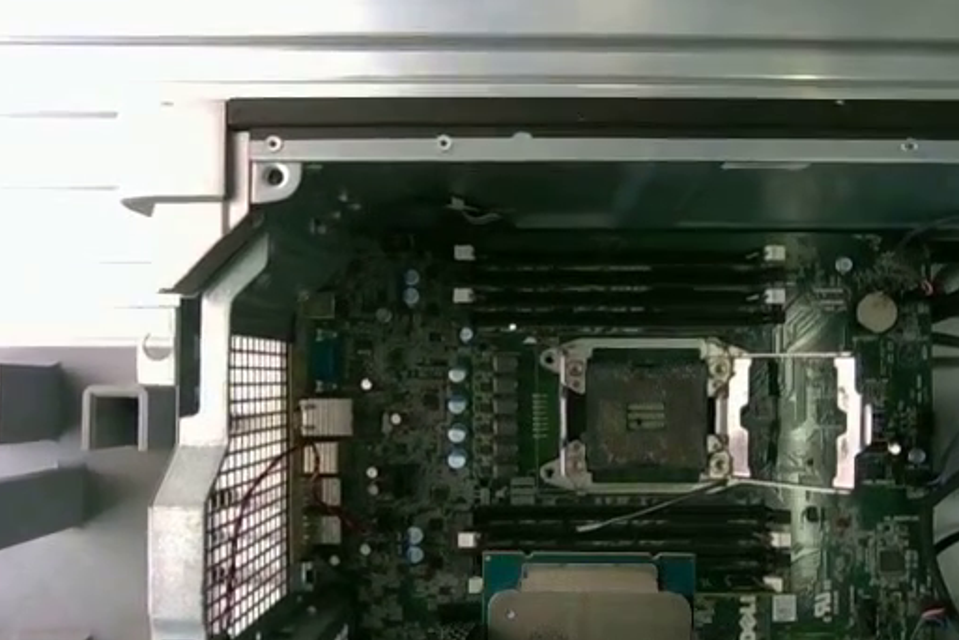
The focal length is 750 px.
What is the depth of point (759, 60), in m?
0.39
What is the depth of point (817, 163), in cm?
22.0
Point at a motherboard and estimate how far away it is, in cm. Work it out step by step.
Pixel: (703, 395)
Endpoints: (305, 474), (916, 486)
Span in the image = √((916 − 305)² + (486 − 474)²) = 611 px
True span ≈ 29.4 cm
Distance from the camera = focal length × true span ÷ span in the image = 750 × 29.4 ÷ 611 = 36.1 cm
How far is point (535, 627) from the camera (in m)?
0.15
